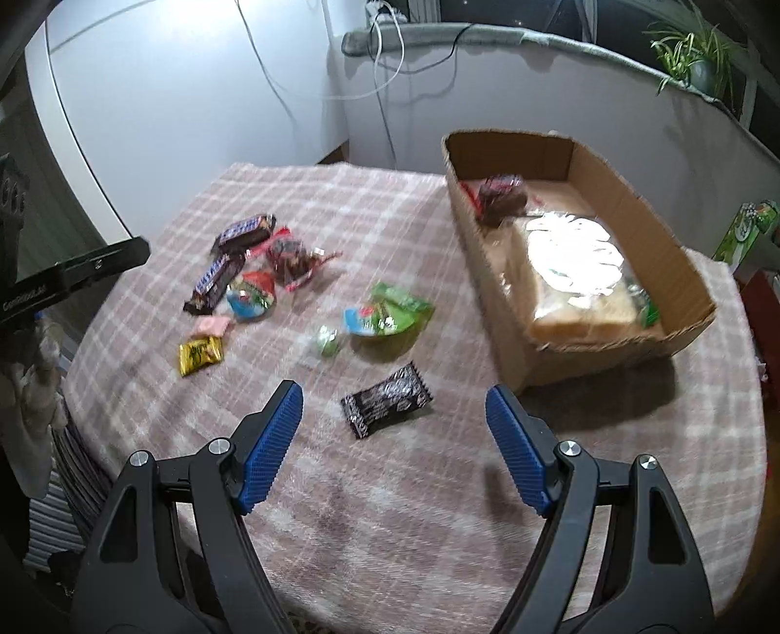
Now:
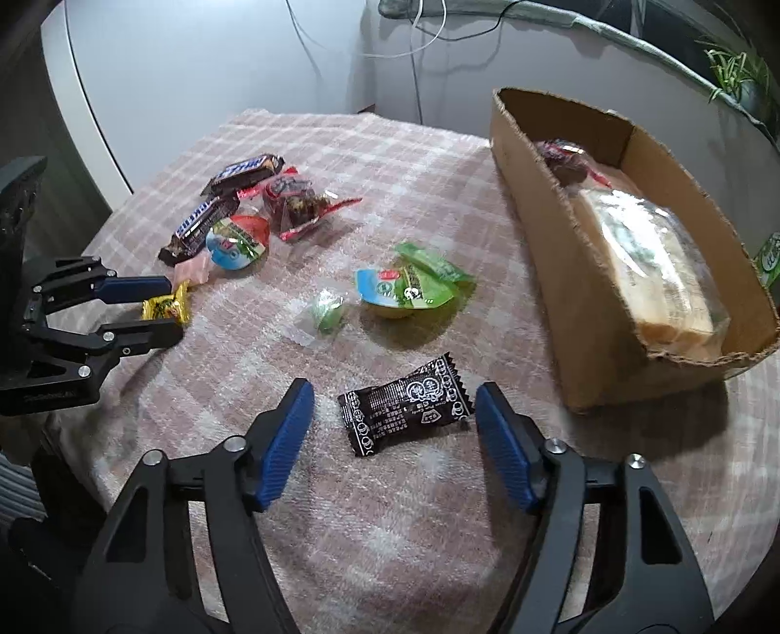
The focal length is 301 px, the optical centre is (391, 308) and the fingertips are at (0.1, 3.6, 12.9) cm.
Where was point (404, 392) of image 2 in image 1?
[383, 391]
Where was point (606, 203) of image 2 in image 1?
[535, 229]
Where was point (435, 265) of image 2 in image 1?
[400, 299]
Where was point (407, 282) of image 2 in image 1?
[380, 315]
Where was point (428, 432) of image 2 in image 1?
[404, 416]
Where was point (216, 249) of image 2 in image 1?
[235, 302]
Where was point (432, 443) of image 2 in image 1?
[408, 424]
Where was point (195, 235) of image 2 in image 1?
[214, 290]
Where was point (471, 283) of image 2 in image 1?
[430, 308]
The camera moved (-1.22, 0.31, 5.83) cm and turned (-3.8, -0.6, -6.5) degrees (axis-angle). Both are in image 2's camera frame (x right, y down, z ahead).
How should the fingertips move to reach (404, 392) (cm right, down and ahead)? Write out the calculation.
Same point in image 1: (383, 391)
Lens distortion: small
With the camera's turn undone = (383, 391) rotated by (3.8, 0.6, 6.5) degrees = (378, 369)
Parallax in x = 378 - 404 = -26 px
Pixels from centre = 378 - 391 = -13 px
Depth = (focal length * move right - pixels from centre * move ahead) / parallax = (301 * (-1.22) - (-13) * 5.83) / (-26) = (-367.22 - (-75.79)) / (-26) = -291.43 / (-26) = 11.2 cm
Right of the camera = (x - centre x) * depth / focal length = (404 - 391) * 11.2 / 301 = 0.5 cm
Down from the camera = (y - centre y) * depth / focal length = (392 - 308) * 11.2 / 301 = 3.1 cm
From the fingertips = (right, down, depth) - fingertips = (0.5, 3.1, 11.2) - (0.1, 3.6, 12.9) = (0.4, -0.5, -1.7) cm
Between the fingers? yes
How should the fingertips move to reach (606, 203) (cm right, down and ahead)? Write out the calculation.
Same point in image 1: (535, 229)
Lens distortion: too large to triangulate
Estimated depth: about 14.1 cm
Right of the camera: about 13.2 cm
Down from the camera: about -6.4 cm
From the fingertips = (right, down, depth) - fingertips = (13.2, -6.4, 14.1) - (0.1, 3.6, 12.9) = (13.1, -10.0, 1.2) cm
Between the fingers? no
